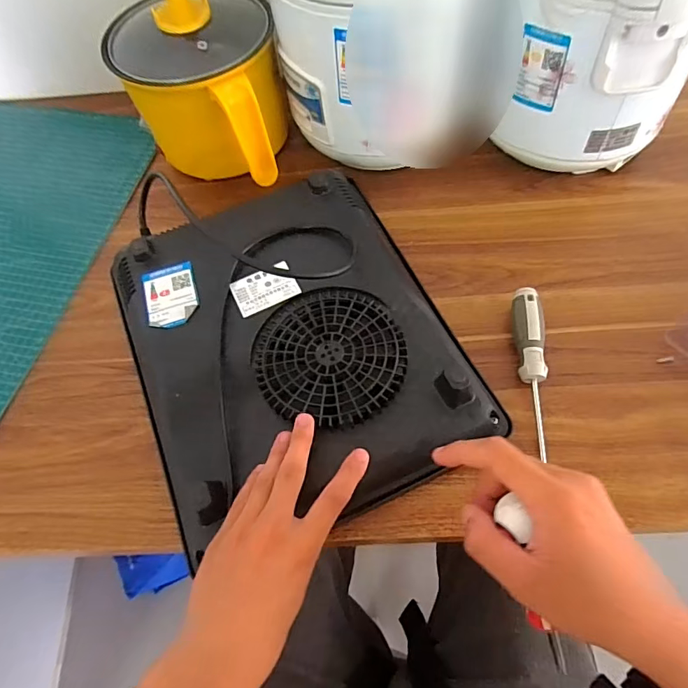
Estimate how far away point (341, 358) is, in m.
0.38
